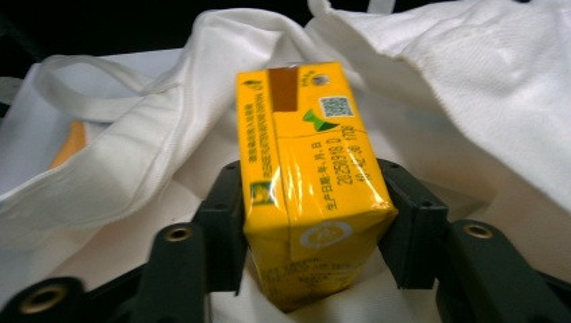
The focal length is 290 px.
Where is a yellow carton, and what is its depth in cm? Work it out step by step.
Position in the image: (322, 211)
Edges: (245, 198), (375, 158)
Size in the image = √((375 - 245)² + (198 - 158)²) = 136 px
Physical size ≈ 3.3 cm
Distance = focal length · physical size / size in the image = 290 · 3.3 / 136 = 7.0 cm
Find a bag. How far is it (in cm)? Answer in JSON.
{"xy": [457, 65], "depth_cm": 8.0}
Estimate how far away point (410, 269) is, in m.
0.073
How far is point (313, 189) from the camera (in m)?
0.068
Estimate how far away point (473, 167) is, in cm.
15.4
